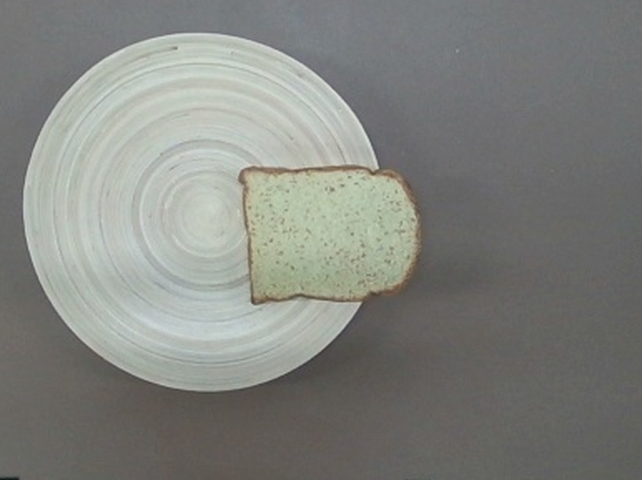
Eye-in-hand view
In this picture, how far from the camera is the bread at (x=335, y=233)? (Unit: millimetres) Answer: approximately 518 mm
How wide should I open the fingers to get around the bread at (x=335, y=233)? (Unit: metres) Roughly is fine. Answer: approximately 0.14 m
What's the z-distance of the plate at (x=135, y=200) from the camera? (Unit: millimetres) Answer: approximately 556 mm
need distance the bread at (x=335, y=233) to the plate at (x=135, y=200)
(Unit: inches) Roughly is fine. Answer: approximately 7 in
